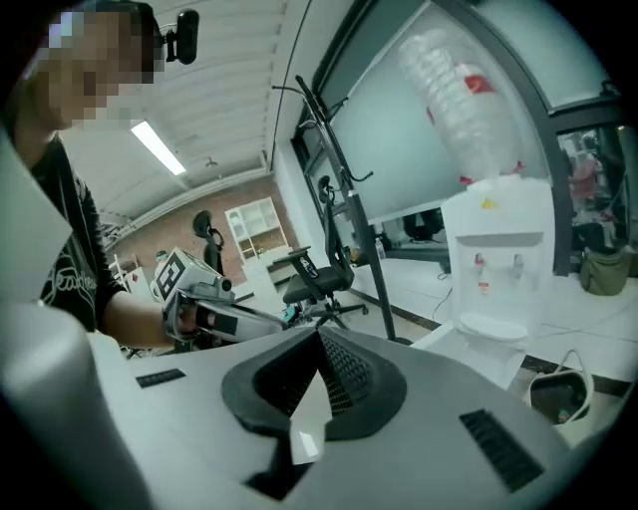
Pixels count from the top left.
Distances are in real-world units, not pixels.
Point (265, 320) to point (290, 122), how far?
288 cm.
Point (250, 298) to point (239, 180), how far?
268 cm.
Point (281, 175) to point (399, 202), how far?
247 cm.
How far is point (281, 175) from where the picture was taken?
284 cm.
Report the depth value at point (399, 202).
119 cm.
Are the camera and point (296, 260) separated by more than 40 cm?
Yes.
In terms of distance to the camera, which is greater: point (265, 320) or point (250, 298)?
Point (250, 298).
